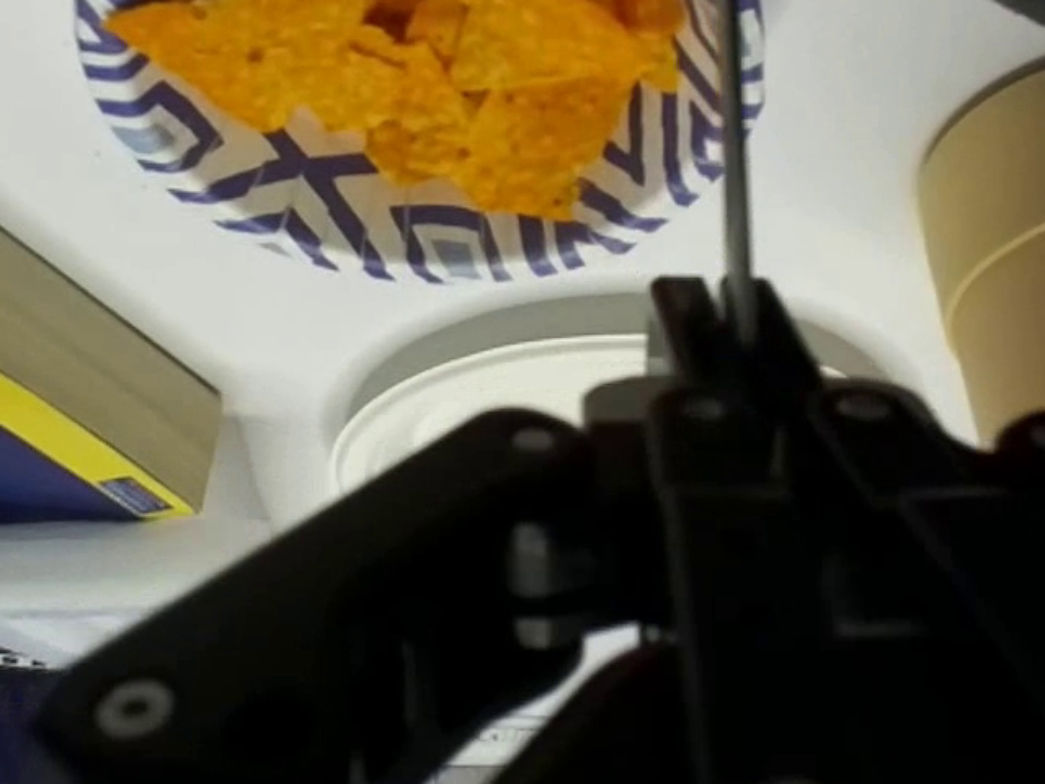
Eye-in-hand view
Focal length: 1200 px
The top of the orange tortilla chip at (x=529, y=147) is 0.038 m above the table.
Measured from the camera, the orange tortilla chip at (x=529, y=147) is 0.289 m away.
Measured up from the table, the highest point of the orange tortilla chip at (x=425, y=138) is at 0.029 m.
